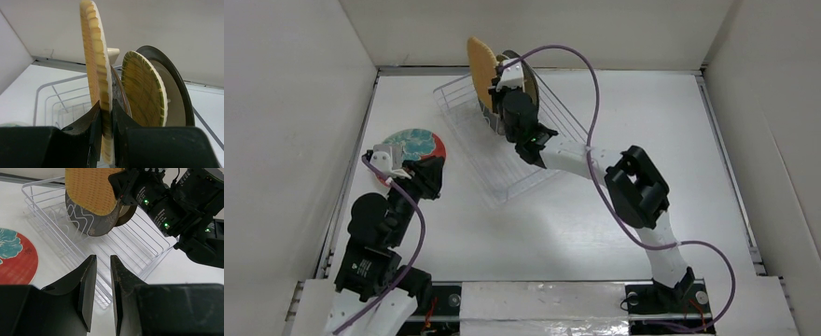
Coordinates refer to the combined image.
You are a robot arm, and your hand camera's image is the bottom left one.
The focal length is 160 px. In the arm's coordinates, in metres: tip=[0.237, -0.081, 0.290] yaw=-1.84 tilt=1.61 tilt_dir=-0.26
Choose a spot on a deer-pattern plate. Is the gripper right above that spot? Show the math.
Deer-pattern plate: pixel (85, 221)
Going straight down, the gripper lands at: (64, 329)
Error right in the image ≈ 0.008 m
Error up in the image ≈ 0.300 m
Image right, in the arm's axes = (cos(yaw), sin(yaw)) = (cos(-1.84), sin(-1.84)) = (-0.266, -0.964)
Image up, in the arm's axes = (-sin(yaw), cos(yaw)) = (0.964, -0.266)
Move = error right · image right + error up · image up = 0.008 · (-0.266, -0.964) + 0.300 · (0.964, -0.266) = (0.287, -0.088) m
Goal = tip + move = (0.237, -0.081) + (0.287, -0.088) = (0.524, -0.169) m
Length of the move = √(0.287² + (-0.088)²) = 0.300 m
Lined up (within 0.02 m)? 0.300 ≥ 0.02, so no
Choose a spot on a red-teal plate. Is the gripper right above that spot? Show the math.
Red-teal plate: pixel (1, 258)
Going straight down, the gripper lands at: (64, 329)
Error right in the image ≈ -0.181 m
Error up in the image ≈ 0.140 m
Image right, in the arm's axes = (cos(yaw), sin(yaw)) = (cos(-1.84), sin(-1.84)) = (-0.266, -0.964)
Image up, in the arm's axes = (-sin(yaw), cos(yaw)) = (0.964, -0.266)
Move = error right · image right + error up · image up = -0.181 · (-0.266, -0.964) + 0.140 · (0.964, -0.266) = (0.183, 0.137) m
Goal = tip + move = (0.237, -0.081) + (0.183, 0.137) = (0.420, 0.056) m
Length of the move = √(0.183² + 0.137²) = 0.229 m
Lined up (within 0.02 m)? 0.229 ≥ 0.02, so no
